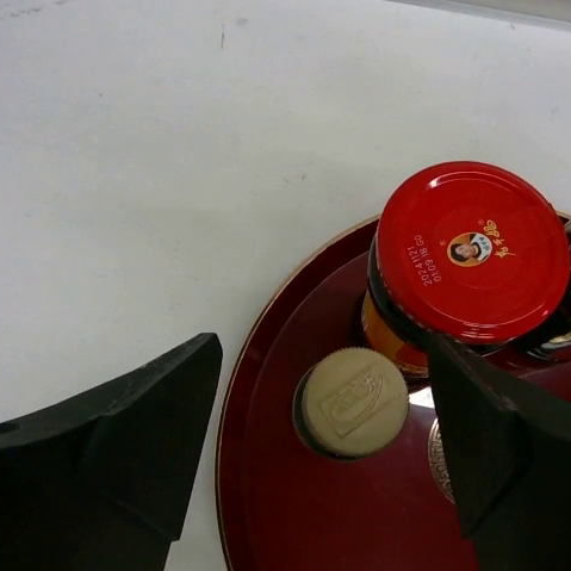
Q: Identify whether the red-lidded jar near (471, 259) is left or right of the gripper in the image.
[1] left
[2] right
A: 2
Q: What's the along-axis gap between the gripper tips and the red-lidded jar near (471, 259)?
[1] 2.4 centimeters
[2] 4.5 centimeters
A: 1
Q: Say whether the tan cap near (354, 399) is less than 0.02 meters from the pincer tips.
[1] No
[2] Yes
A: 1
